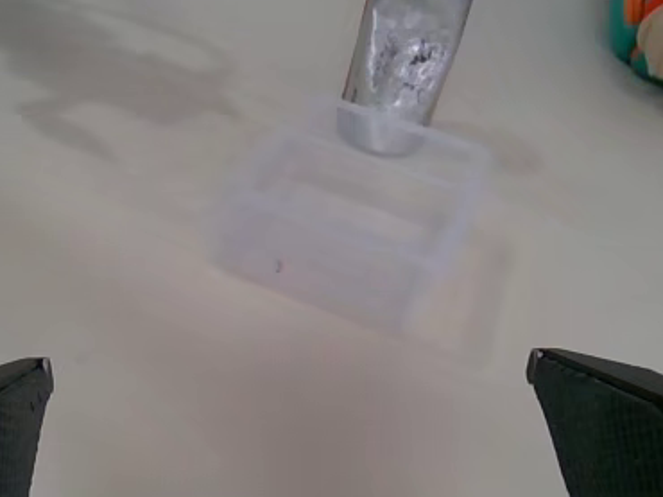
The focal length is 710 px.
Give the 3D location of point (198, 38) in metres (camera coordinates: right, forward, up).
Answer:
(-0.089, 0.476, 0.139)

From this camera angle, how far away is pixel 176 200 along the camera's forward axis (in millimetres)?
342

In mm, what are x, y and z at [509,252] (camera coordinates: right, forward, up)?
(88, 370, -2)

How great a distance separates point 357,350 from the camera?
29.3 cm

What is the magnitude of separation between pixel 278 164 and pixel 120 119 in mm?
90

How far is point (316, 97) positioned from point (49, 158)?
0.174m

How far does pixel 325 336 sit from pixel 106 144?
162 millimetres

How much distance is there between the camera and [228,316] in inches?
11.43

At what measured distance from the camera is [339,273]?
0.304 meters

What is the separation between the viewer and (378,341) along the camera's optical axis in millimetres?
300

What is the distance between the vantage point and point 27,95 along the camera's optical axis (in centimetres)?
38.5

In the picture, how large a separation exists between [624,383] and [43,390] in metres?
0.074

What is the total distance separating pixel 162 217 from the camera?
0.330 meters

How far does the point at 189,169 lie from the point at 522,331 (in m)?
0.179

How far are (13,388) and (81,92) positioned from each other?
1.145 feet

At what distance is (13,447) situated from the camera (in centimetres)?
8.0

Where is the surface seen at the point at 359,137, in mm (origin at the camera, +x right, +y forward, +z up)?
(15, 416, 63)

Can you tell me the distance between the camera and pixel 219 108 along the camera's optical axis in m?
0.415
